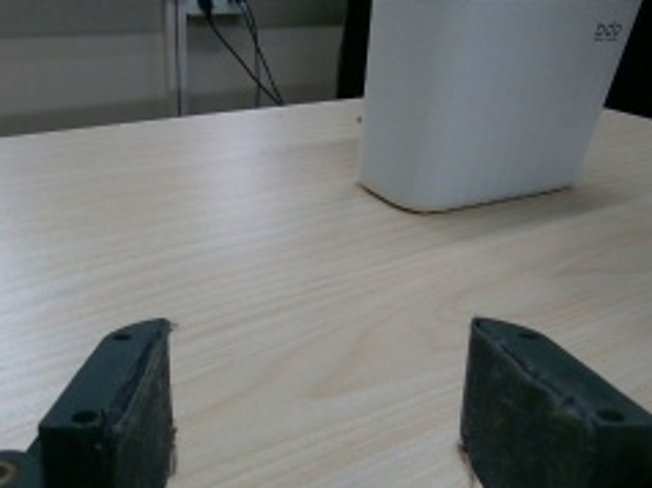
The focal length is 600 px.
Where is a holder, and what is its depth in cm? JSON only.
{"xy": [491, 94], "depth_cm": 30.3}
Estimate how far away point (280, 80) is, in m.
1.689
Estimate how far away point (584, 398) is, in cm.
7.5
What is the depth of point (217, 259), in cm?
28.1
